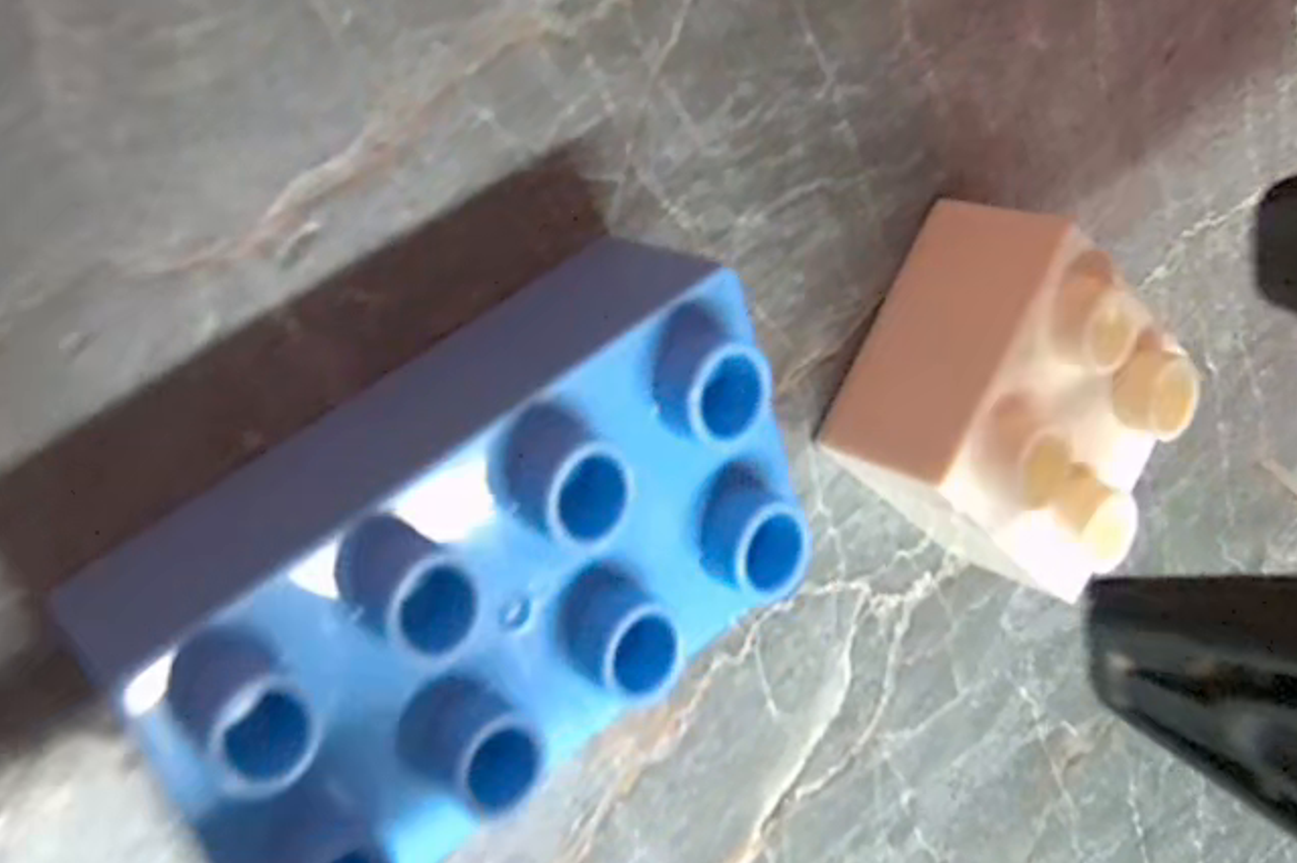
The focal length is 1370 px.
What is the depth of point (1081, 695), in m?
0.202
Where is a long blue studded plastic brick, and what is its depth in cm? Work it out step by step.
Pixel: (382, 629)
Opposite edges: (166, 789), (770, 394)
Size in pixels = √((770 - 166)² + (789 - 394)²) = 722 px
Actual size ≈ 6.1 cm
Distance = focal length × actual size / size in pixels = 1370 × 6.1 / 722 = 11.6 cm
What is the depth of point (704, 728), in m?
0.161
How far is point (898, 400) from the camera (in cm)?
15.5
